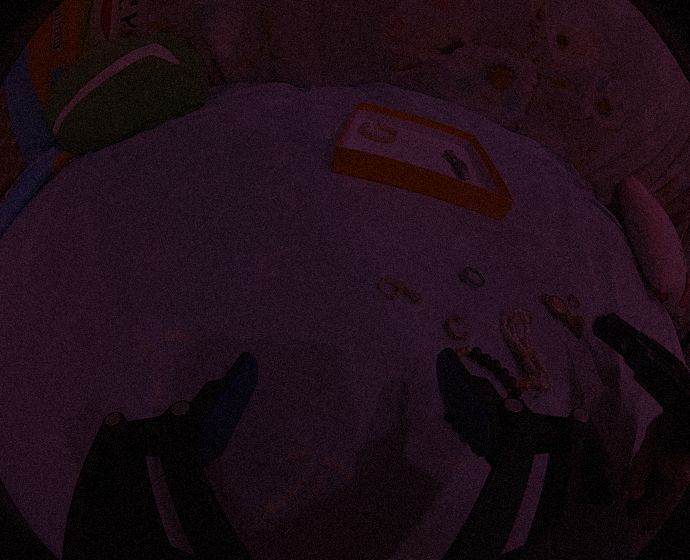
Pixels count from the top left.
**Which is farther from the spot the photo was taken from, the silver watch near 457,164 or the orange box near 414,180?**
silver watch

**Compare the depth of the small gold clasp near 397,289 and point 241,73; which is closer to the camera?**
small gold clasp near 397,289

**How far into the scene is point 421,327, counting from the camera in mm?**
158

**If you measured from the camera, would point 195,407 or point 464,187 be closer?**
point 195,407

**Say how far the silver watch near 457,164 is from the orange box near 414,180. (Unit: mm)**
122

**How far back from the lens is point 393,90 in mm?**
410

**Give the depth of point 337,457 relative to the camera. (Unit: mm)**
104

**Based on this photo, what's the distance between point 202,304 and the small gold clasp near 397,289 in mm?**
124

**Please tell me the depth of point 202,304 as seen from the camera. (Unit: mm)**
142

